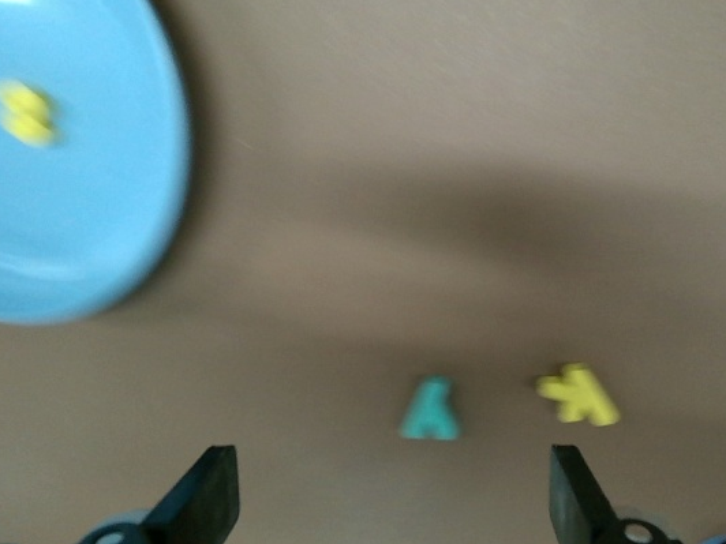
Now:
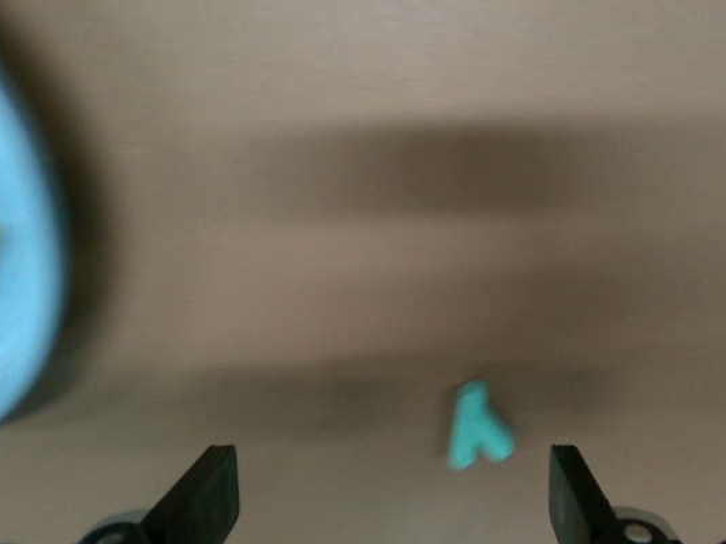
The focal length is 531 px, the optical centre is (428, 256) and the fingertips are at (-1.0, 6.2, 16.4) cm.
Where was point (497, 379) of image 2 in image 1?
[459, 379]
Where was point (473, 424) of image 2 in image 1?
[429, 408]
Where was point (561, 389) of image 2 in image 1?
[505, 397]
